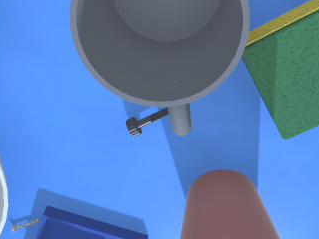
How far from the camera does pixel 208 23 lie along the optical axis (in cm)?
28.2

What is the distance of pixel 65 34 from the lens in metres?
0.298

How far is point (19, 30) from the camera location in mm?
298

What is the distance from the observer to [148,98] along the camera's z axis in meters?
0.202

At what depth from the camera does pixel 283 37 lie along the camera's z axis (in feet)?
0.850

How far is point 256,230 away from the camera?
0.875ft

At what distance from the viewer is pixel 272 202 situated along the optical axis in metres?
0.355

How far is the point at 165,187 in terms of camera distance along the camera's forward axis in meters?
0.353

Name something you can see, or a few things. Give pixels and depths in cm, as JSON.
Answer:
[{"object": "bolt", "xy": [143, 122], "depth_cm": 31.5}, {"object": "mug", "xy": [160, 18], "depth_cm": 28.5}]
